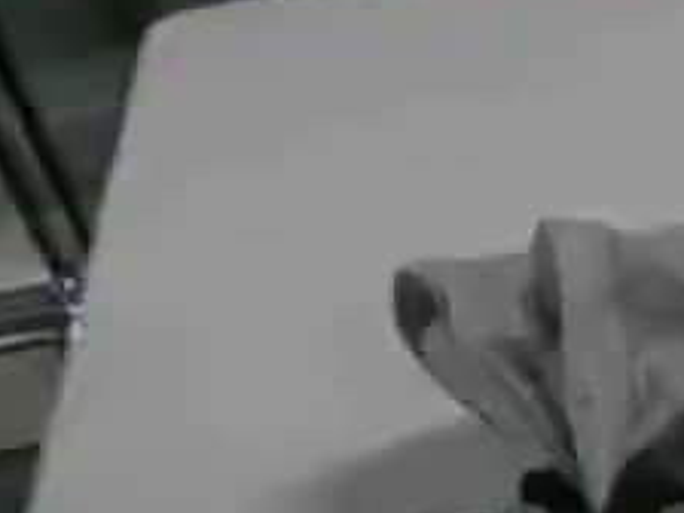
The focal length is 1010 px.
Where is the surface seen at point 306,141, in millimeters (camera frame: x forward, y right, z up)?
(486, -14, 54)

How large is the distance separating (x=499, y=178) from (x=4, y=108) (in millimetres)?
720

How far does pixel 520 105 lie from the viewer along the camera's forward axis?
471mm

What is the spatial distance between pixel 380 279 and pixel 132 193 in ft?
0.469

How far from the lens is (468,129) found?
463mm

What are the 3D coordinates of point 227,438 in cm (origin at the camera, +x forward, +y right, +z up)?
(34.8, -3.6, -6.0)

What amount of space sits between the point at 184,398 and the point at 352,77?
22.1 centimetres

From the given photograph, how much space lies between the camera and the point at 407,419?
33.4 centimetres

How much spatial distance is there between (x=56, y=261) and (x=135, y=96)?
2.001 feet

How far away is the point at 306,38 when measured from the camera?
571 mm

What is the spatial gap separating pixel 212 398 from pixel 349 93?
0.206 meters

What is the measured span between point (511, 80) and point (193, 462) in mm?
249

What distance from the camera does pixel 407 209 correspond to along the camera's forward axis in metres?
0.427

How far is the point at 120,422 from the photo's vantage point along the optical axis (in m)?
0.365

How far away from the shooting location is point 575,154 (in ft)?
1.409

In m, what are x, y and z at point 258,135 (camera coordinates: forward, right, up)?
(0.500, -0.038, 0.058)

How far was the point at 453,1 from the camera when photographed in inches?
22.60

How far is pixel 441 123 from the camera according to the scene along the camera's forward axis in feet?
1.553
